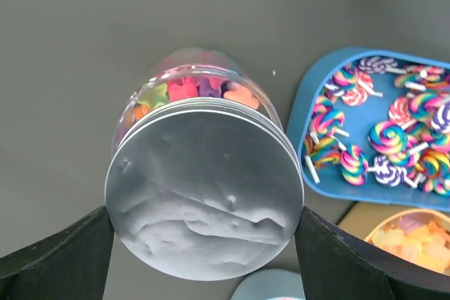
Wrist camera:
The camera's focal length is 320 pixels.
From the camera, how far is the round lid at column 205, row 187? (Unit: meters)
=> That's 0.127 m.
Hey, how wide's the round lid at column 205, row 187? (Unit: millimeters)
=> About 81 mm, judging by the image.
